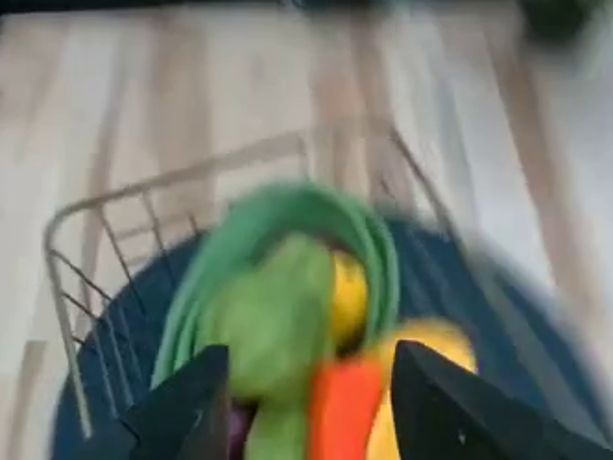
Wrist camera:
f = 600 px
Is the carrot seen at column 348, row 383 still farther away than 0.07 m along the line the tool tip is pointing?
yes
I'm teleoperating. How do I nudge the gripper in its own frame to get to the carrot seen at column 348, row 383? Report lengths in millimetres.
Move 35 mm right, 104 mm down and 166 mm forward.
